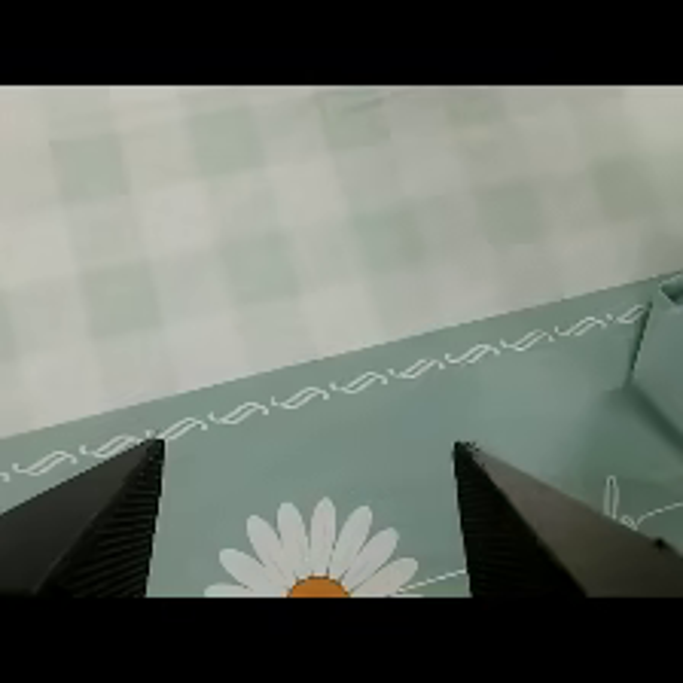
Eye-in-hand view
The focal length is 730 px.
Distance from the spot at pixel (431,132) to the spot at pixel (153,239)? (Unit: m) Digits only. 0.178
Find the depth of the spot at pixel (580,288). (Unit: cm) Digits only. 43.9
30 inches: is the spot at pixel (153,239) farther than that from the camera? no
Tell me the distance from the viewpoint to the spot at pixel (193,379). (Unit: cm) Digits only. 40.0
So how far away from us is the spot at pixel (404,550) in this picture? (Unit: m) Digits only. 0.398
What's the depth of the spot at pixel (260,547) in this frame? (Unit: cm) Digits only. 38.9
